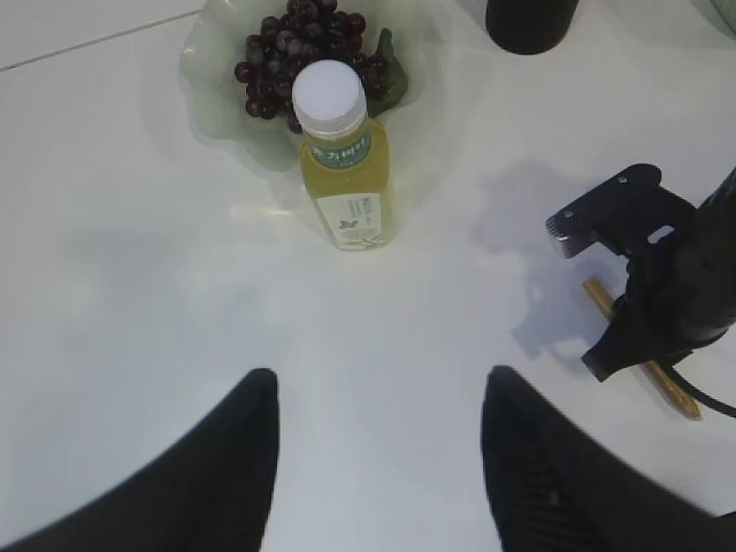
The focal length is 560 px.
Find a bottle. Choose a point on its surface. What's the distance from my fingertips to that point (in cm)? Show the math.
Where the fingertips would meet: at (379, 406), depth ≈ 12.0 cm
Bottle: at (346, 158), depth ≈ 34.6 cm
Ahead = object depth - fingertip depth = 34.6 - 12.0 = 22.6 cm
Right of the fingertips ≈ -1.6 cm
Down from the fingertips ≈ -9.2 cm
Distance = √(ahead² + right² + down²) = √(22.6² + (-1.6)² + (-9.2)²) = 24.5 cm
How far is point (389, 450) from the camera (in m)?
0.447
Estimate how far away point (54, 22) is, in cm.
60.0
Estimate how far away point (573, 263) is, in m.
0.477
